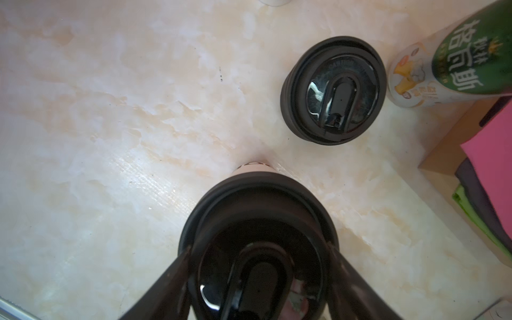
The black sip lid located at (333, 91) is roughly 0.082 m across.
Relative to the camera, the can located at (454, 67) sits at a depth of 0.142 m.
